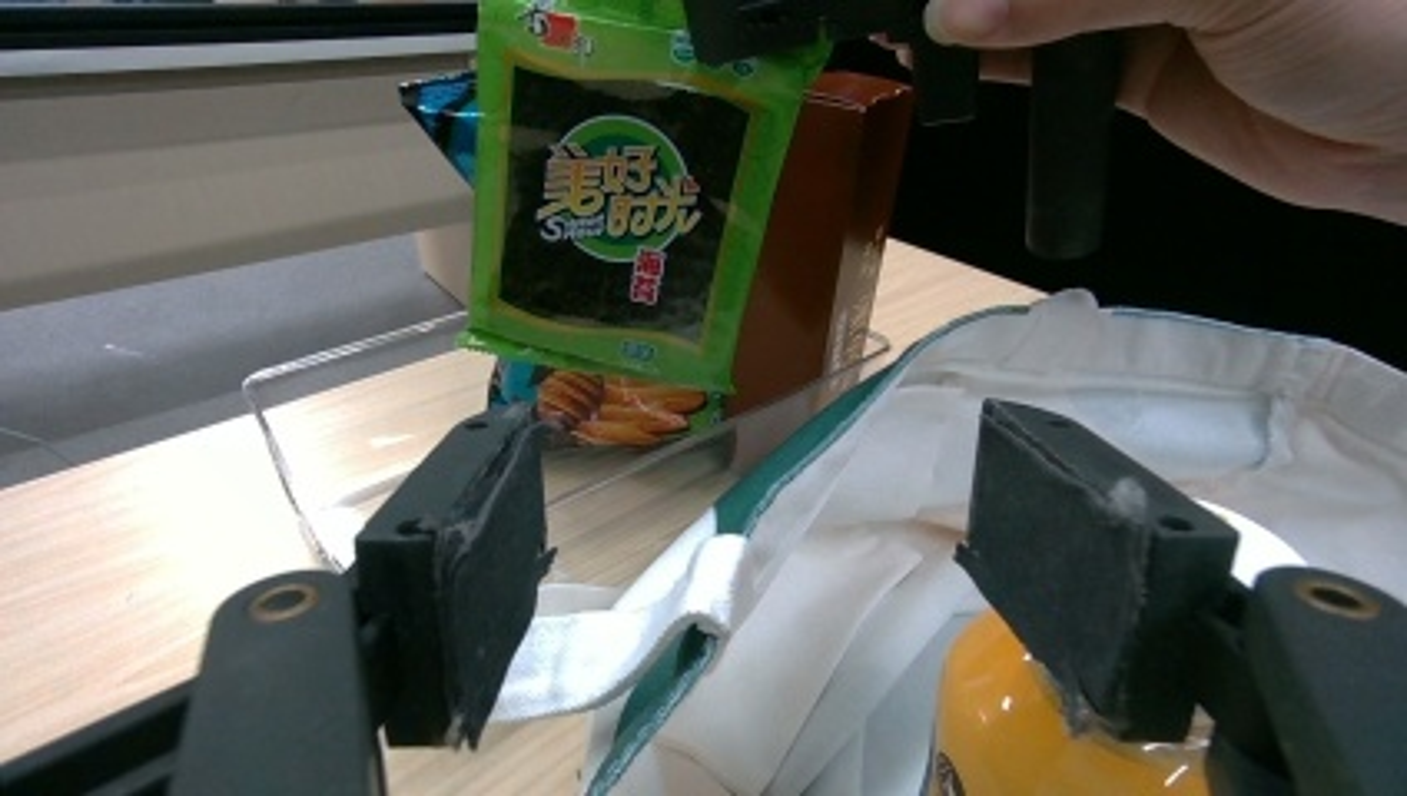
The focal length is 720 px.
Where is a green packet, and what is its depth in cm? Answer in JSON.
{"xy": [632, 137], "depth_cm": 24.6}
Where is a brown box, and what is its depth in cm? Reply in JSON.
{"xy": [834, 207], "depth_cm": 27.8}
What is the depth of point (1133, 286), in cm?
109.9
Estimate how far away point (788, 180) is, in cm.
28.4
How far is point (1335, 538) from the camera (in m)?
0.266
